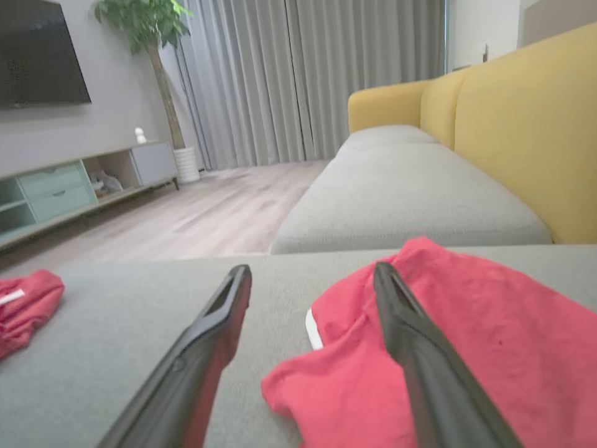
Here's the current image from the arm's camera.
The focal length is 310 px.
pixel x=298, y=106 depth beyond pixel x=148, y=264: 3.08 meters
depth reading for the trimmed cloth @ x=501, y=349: 0.17 meters
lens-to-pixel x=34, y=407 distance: 0.25 meters
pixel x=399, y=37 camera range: 3.13 meters
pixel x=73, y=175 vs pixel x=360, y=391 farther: pixel x=73, y=175
